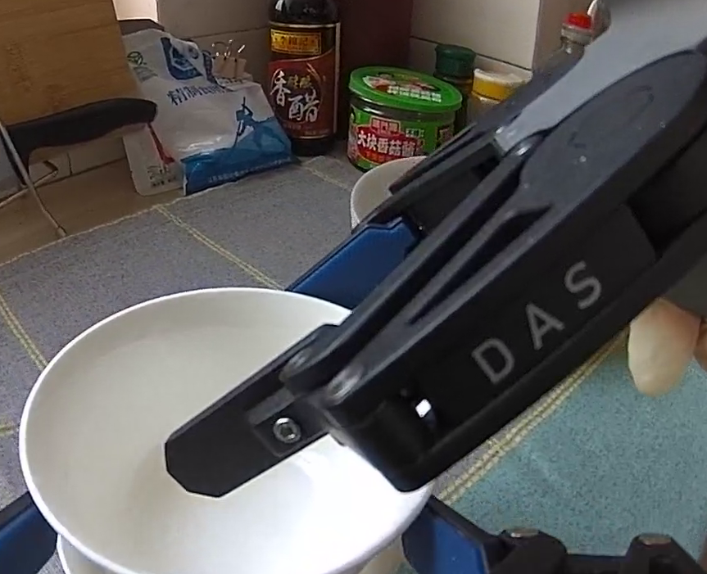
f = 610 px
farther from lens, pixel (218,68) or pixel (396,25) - pixel (396,25)
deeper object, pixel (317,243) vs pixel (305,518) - pixel (317,243)
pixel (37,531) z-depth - 4.4 in
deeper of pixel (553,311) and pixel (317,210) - pixel (317,210)
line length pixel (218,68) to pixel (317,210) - 6.6 in
